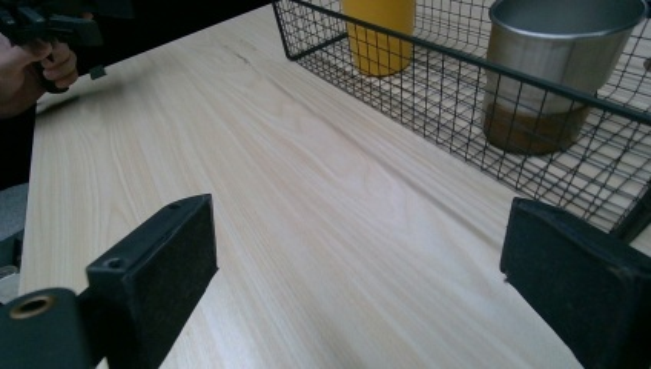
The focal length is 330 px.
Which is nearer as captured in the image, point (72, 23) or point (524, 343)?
point (524, 343)

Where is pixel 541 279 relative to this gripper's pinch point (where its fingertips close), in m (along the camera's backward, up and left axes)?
(0.033, -0.016, -0.043)

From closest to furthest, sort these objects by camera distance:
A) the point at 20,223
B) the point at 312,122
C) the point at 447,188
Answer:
the point at 447,188 → the point at 312,122 → the point at 20,223

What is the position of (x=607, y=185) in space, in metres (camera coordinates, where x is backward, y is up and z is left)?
(-0.206, -0.001, -0.176)

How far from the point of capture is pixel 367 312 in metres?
0.178

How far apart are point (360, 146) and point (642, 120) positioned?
173mm

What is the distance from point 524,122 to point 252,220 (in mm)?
196

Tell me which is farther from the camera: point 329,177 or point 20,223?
point 20,223

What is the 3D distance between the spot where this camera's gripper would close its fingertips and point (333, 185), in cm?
13.7

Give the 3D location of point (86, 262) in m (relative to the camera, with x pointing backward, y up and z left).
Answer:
(-0.238, -0.056, 0.171)

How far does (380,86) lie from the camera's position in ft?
1.099

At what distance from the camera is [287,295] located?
193mm

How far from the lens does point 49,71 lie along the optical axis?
1.284 ft

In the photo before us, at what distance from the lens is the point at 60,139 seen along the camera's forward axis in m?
0.378

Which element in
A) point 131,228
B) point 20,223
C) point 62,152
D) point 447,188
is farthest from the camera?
point 20,223

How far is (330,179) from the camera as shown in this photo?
25.5cm

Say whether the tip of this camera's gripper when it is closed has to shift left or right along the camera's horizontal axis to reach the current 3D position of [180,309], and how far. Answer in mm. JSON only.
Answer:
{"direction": "left", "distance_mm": 41}

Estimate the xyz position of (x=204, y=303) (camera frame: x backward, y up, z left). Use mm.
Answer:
(-199, -71, 72)

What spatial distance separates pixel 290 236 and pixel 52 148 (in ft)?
1.052

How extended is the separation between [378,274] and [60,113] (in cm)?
46.3

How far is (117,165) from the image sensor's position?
320 millimetres

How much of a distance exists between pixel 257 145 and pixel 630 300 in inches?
10.87

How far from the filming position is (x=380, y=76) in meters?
0.348

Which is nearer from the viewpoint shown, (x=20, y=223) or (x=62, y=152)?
(x=62, y=152)

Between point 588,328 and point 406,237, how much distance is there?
139 mm

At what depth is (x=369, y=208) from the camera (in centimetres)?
22.8

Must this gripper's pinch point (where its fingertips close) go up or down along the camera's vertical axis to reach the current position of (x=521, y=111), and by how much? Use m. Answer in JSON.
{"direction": "up", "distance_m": 0.054}
